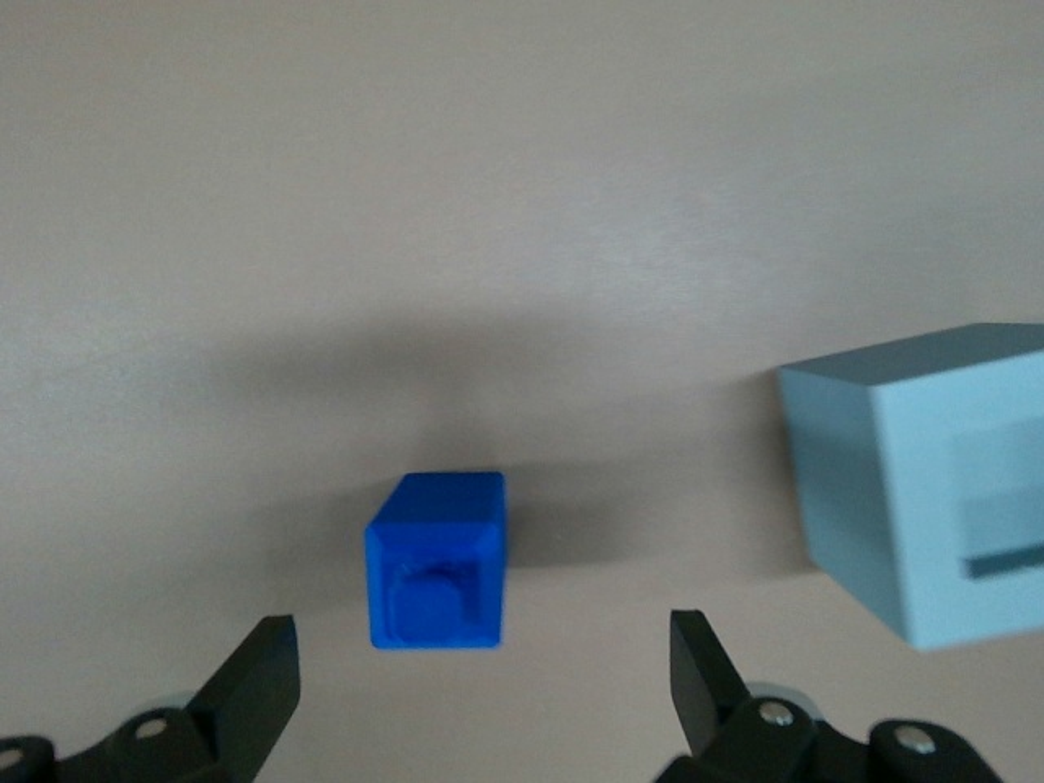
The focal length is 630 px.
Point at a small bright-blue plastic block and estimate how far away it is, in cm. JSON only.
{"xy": [436, 537], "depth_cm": 20.3}
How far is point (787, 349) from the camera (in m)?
0.27
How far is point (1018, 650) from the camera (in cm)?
28.5
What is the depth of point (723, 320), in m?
0.27
